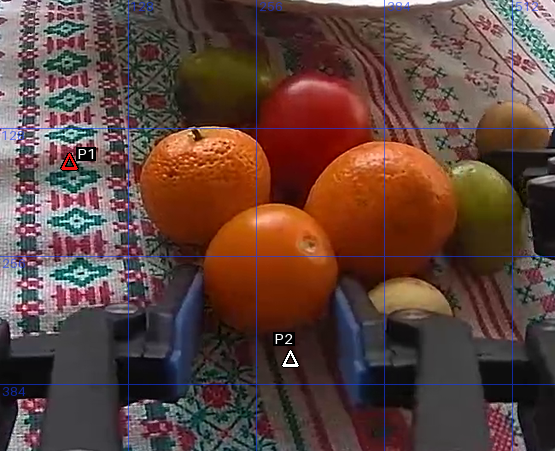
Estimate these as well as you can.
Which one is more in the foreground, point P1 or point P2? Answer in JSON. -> {"answer": "point P2"}
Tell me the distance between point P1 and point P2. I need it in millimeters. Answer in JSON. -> {"answer_mm": 89}
